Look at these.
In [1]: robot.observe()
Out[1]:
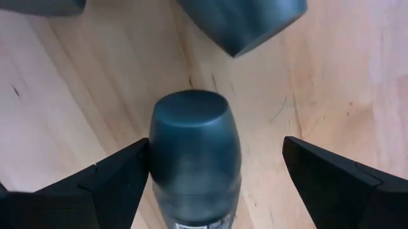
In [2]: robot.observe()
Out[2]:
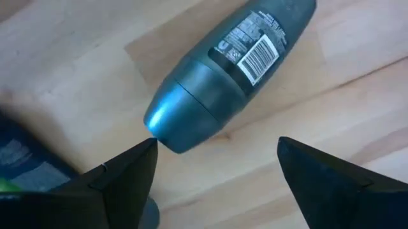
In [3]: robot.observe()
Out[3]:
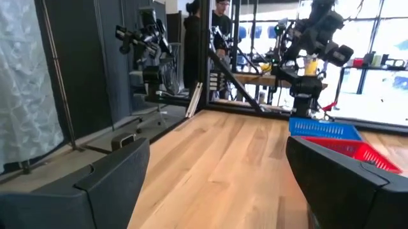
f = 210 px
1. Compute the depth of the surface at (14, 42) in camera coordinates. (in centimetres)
157.3cm
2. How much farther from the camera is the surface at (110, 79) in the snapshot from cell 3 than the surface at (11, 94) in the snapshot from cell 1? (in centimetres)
240.4cm
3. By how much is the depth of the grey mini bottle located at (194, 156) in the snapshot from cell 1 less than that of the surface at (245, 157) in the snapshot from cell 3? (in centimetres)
40.1cm
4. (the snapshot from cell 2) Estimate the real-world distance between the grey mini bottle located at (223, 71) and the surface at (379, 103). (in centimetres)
14.0cm
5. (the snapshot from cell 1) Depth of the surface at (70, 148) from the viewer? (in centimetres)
12.0cm
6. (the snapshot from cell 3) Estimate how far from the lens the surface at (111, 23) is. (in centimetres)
240.8cm
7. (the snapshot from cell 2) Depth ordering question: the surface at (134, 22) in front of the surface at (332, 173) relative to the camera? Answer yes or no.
no
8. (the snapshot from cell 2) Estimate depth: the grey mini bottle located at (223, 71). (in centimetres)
9.8cm
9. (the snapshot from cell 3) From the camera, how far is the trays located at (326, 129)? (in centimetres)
54.0cm
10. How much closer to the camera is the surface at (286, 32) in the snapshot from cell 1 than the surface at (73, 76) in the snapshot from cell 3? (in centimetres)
197.1cm
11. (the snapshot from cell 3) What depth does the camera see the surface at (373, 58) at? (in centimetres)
345.7cm
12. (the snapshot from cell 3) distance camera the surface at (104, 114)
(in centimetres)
250.8cm
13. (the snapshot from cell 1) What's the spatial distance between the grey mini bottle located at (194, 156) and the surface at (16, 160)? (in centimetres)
11.3cm
